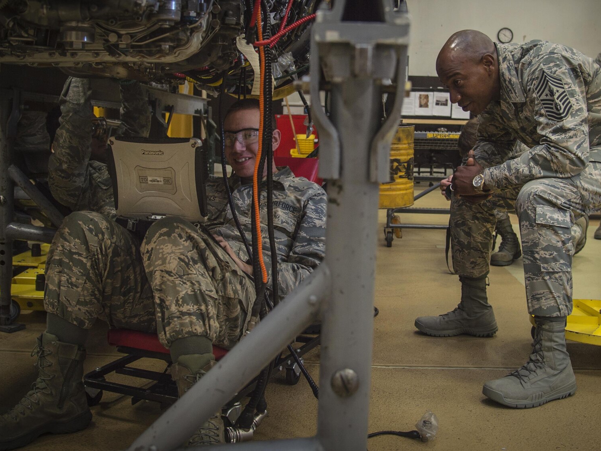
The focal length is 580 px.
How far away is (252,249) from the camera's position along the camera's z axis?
1504mm

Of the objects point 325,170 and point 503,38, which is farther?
point 503,38

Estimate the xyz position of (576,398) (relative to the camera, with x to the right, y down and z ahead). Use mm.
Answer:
(870, 545, 1798)

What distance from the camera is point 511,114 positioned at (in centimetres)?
208

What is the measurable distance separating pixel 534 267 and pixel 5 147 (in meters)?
1.93

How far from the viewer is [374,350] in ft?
7.30

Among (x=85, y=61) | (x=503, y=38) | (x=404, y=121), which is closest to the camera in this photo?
(x=85, y=61)

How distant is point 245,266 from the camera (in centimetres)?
164

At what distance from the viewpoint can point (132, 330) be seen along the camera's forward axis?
1.56 m

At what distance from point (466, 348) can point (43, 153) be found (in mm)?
2172

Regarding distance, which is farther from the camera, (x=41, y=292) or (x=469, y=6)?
(x=469, y=6)

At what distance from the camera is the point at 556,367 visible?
5.92 feet

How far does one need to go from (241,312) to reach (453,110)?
5.86 m

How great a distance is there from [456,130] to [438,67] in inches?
167

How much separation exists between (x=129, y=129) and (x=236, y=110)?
2.46 feet

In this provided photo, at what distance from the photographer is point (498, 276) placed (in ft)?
10.9

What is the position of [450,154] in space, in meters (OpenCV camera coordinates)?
(1.53, -0.72, 5.82)

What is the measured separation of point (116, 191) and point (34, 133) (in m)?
1.56

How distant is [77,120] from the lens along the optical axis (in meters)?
1.98

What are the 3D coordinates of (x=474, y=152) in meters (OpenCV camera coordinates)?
(0.73, -0.31, 2.41)

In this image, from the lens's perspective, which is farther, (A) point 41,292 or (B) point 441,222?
(B) point 441,222

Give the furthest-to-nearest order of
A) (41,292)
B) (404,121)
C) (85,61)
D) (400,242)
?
1. (404,121)
2. (400,242)
3. (41,292)
4. (85,61)

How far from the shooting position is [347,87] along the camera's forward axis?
33.3 inches
